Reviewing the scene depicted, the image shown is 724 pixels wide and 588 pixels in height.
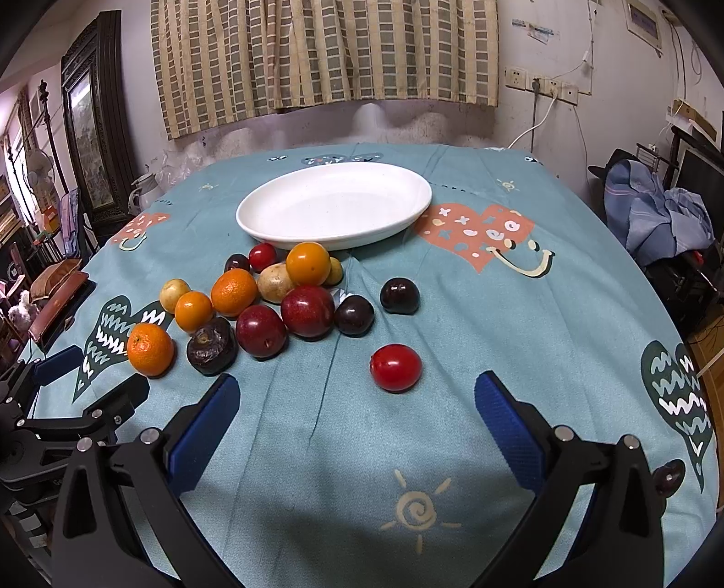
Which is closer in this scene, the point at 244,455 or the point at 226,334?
the point at 244,455

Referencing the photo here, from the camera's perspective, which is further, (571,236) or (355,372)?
(571,236)

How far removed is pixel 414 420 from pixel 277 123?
4.075 feet

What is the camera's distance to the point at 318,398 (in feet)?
0.582

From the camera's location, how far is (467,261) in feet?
0.873

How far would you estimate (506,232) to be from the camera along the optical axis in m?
0.292

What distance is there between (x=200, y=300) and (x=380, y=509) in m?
0.214

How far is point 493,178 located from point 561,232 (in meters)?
0.177

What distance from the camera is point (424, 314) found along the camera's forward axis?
22.5 centimetres

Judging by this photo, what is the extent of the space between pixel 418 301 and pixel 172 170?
1.262m

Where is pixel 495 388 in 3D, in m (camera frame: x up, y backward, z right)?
(-0.034, -0.089, 0.048)

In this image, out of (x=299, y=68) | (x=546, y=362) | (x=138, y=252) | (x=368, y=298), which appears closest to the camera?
(x=546, y=362)

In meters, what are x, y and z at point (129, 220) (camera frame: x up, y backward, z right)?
(0.406, -1.121, -1.282)

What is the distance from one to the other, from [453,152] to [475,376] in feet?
1.748

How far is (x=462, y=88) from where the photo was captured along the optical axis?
0.743 metres

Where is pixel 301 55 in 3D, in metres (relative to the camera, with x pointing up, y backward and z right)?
(0.804, -0.679, -0.202)

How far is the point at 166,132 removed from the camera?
1.032 meters

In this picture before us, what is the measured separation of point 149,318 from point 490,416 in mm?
324

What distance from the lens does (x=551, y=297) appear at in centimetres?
22.0

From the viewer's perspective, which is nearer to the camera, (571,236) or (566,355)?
(566,355)

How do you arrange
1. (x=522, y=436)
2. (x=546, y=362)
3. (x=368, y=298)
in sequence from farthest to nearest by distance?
(x=368, y=298) > (x=546, y=362) > (x=522, y=436)

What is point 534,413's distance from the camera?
0.071m

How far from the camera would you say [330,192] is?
41.5cm
